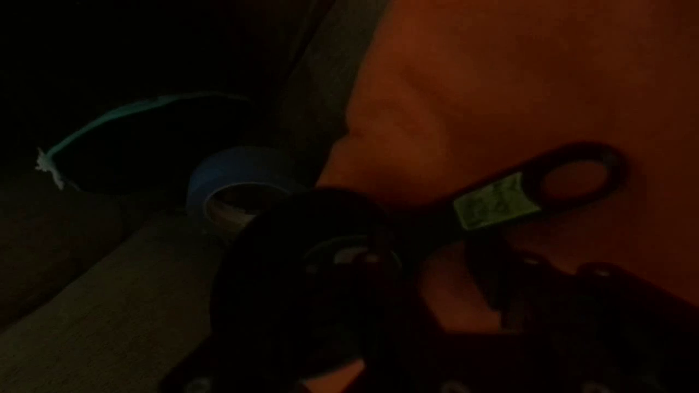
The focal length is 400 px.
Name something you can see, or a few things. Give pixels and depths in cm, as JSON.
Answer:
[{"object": "yellow-green label", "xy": [494, 202], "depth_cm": 14.8}]

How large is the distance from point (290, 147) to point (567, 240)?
294mm

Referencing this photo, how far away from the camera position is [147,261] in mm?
353

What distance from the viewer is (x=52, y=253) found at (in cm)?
34.2

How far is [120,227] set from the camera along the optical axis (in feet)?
1.236

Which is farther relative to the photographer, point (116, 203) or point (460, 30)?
point (116, 203)

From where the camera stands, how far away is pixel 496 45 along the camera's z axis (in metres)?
0.147

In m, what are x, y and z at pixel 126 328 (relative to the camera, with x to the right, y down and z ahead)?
(-0.176, 0.102, 0.312)

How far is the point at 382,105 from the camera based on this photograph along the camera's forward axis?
17.9 cm

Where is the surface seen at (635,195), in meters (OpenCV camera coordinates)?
(0.096, -0.001, 0.136)

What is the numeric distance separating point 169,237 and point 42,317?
0.109 m

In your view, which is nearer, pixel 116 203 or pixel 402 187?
pixel 402 187

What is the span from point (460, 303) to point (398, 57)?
110 millimetres

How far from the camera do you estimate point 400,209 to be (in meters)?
0.181

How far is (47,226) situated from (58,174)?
8.5 cm

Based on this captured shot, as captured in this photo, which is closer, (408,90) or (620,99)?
(620,99)

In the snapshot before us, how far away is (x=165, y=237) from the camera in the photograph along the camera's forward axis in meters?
0.373

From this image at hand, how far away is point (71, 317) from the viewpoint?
0.310m
